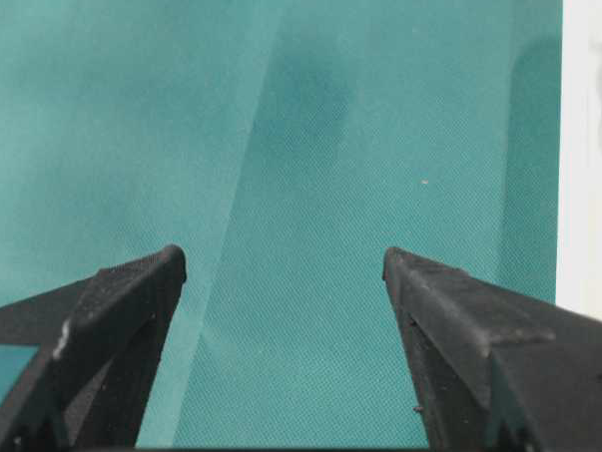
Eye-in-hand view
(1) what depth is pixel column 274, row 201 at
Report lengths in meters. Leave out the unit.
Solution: 0.294
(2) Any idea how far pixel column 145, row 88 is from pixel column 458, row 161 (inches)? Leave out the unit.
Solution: 6.1
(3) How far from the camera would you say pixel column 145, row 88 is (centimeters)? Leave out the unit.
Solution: 31.6
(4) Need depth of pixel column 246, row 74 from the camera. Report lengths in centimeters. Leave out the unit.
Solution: 32.0
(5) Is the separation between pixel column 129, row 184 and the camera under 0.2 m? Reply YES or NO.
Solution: NO.
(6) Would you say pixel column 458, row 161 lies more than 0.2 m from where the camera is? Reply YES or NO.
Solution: YES.
